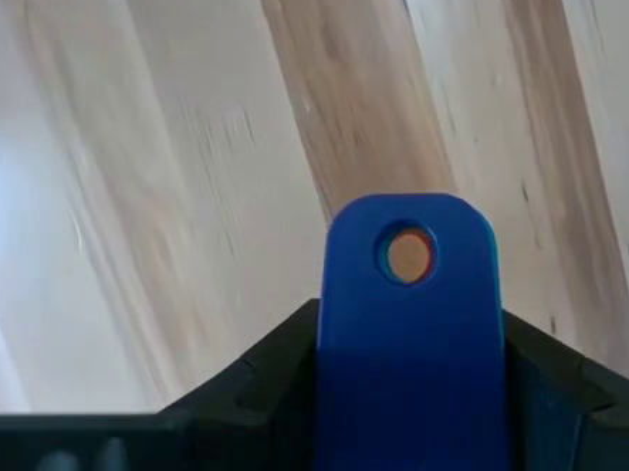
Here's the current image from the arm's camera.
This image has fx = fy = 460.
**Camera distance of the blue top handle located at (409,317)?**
82 millimetres

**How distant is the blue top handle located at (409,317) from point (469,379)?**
15 millimetres

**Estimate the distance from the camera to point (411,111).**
145 millimetres

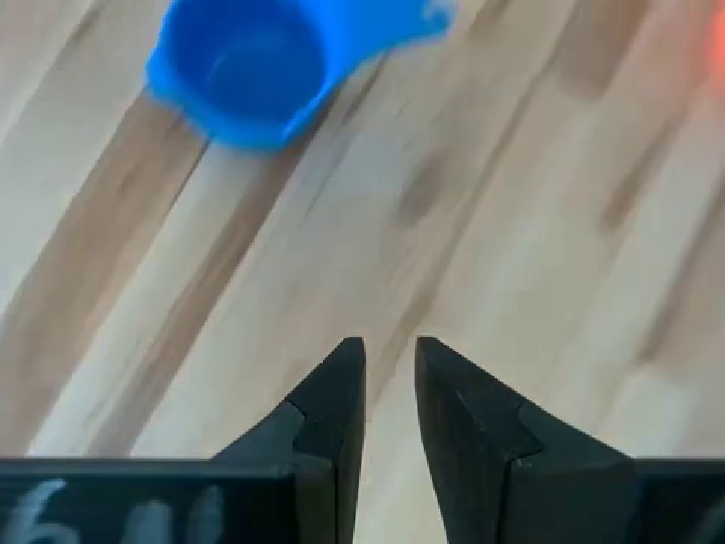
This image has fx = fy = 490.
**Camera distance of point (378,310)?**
264 millimetres

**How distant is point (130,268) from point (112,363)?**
49 millimetres

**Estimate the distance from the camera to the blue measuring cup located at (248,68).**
255 millimetres

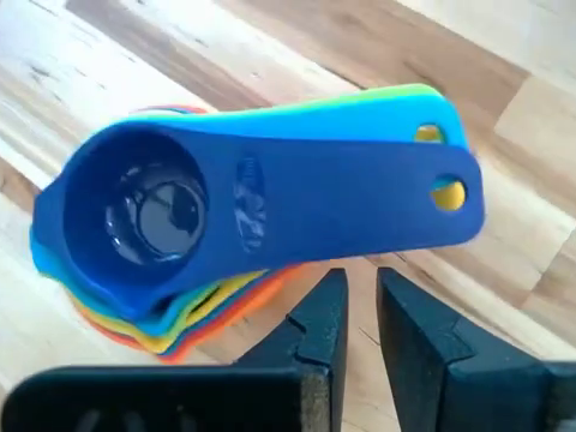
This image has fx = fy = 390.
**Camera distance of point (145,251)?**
136 millimetres

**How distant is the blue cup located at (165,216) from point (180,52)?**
111 millimetres

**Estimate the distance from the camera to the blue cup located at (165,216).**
136 millimetres

